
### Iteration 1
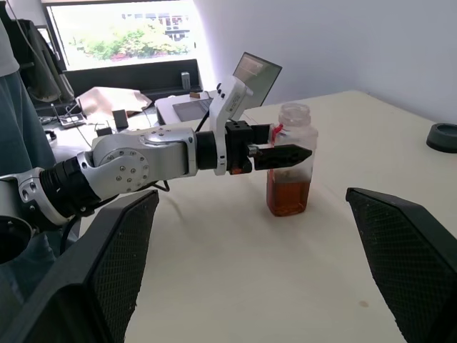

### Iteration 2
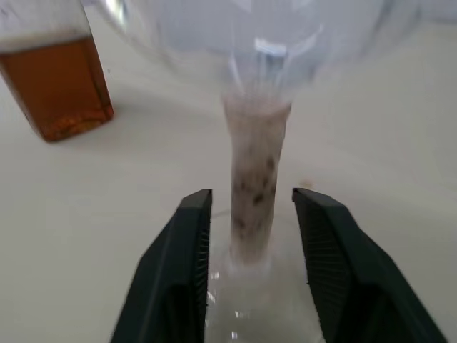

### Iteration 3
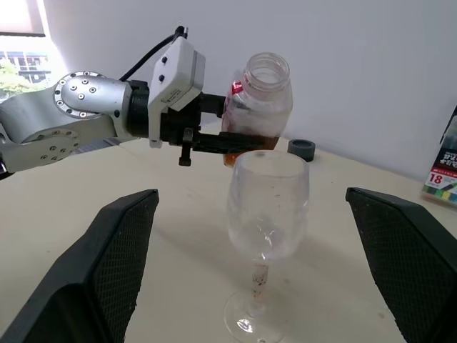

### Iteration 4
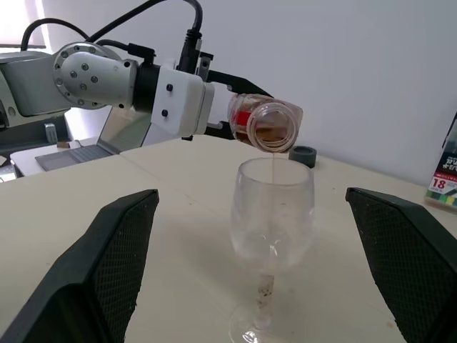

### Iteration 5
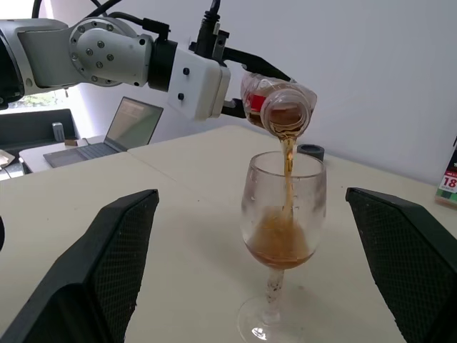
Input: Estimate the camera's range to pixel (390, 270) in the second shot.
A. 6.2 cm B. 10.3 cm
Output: A
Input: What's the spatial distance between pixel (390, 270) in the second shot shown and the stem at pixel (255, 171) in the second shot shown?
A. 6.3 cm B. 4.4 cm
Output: B
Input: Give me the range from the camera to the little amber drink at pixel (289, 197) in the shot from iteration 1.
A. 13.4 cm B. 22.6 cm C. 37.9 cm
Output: C
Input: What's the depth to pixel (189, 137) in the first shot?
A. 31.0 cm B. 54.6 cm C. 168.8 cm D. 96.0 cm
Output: A
